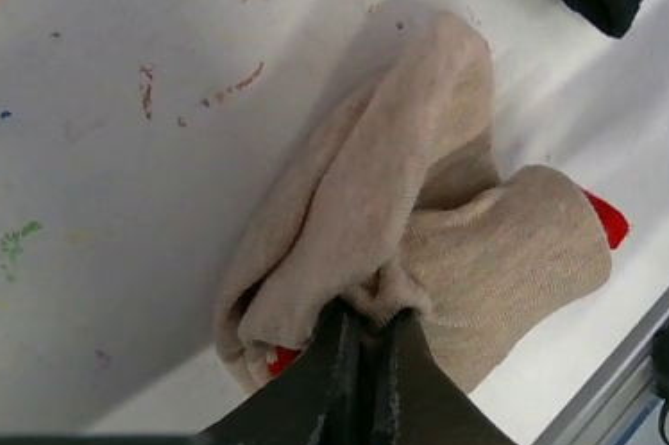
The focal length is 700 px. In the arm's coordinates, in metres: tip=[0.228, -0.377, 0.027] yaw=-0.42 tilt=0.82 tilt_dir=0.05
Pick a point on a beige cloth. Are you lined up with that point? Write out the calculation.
Beige cloth: pixel (392, 213)
Where the gripper would land if lowered vertically: (324, 276)
Gap right in the picture ≈ -0.001 m
Gap up in the picture ≈ 0.028 m
Picture right, in the arm's axes = (cos(yaw), sin(yaw)) = (cos(-0.42), sin(-0.42)) = (0.913, -0.408)
Picture up, in the arm's axes = (-sin(yaw), cos(yaw)) = (0.408, 0.913)
Move = gap right * picture right + gap up * picture up = -0.001 * (0.913, -0.408) + 0.028 * (0.408, 0.913) = (0.011, 0.026) m
Goal = tip + move = (0.228, -0.377) + (0.011, 0.026) = (0.239, -0.351) m
Distance to move = sqrt(0.011^2 + 0.026^2) = 0.028 m
Lined up (within 0.02 m)? 0.028 >= 0.02, so no
